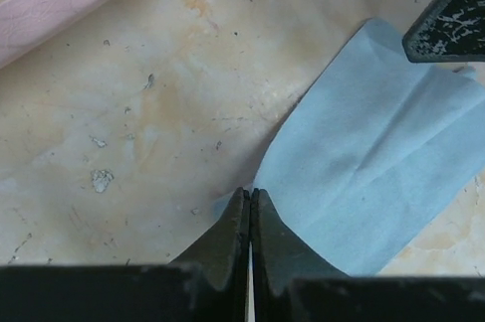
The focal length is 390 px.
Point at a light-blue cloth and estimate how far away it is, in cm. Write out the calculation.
Position in the image: (389, 133)
Edge pixels: (310, 89), (443, 208)
Span in pixels = sqrt((443 - 310)**2 + (208 - 89)**2) = 178 px
True span ~ 8.5 cm
Depth = focal length * true span / span in pixels = 390 * 8.5 / 178 = 18.6 cm
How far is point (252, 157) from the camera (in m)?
0.16
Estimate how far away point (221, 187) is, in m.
0.16
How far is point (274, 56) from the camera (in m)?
0.17
